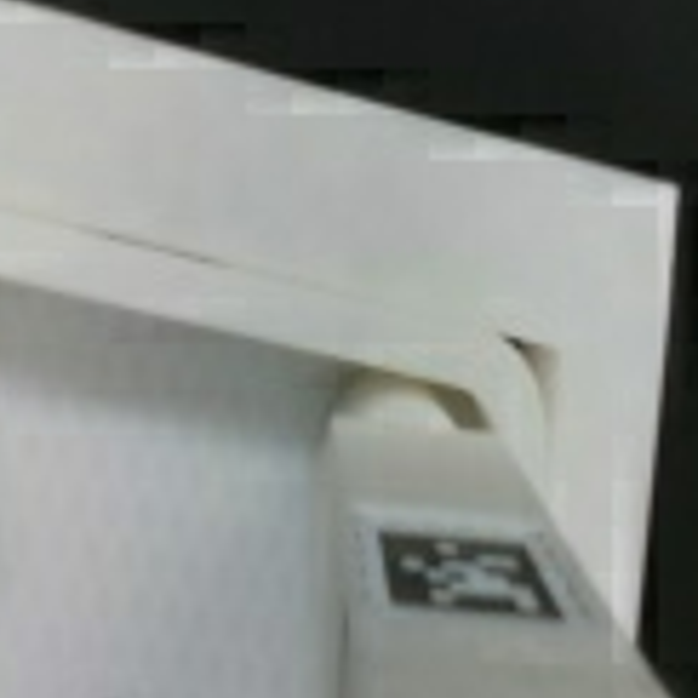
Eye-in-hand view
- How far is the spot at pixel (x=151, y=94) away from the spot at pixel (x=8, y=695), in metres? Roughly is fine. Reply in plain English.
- In the real scene, the spot at pixel (x=151, y=94) and the spot at pixel (x=8, y=695) are separated by 0.08 meters, point to point.
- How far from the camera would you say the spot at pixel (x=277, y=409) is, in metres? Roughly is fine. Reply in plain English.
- From the viewpoint of this photo, the spot at pixel (x=277, y=409) is 0.20 meters away.
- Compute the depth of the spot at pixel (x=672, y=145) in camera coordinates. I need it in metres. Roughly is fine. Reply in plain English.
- The depth of the spot at pixel (x=672, y=145) is 0.20 meters.
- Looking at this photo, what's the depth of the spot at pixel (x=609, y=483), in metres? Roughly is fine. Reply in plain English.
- From the lens, the spot at pixel (x=609, y=483) is about 0.18 meters away.
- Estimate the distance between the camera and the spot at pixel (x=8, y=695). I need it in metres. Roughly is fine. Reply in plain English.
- The estimated depth of the spot at pixel (x=8, y=695) from the camera is 0.20 meters.
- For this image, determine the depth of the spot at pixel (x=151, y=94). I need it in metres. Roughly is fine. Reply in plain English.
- The picture puts the spot at pixel (x=151, y=94) at a depth of 0.16 meters.
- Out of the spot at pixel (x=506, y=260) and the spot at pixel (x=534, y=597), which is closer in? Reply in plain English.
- Of the spot at pixel (x=506, y=260) and the spot at pixel (x=534, y=597), nearest the camera position is the spot at pixel (x=534, y=597).
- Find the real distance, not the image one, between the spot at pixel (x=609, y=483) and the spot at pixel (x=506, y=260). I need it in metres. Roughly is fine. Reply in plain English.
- Going straight from the spot at pixel (x=609, y=483) to the spot at pixel (x=506, y=260) covers 0.03 meters.
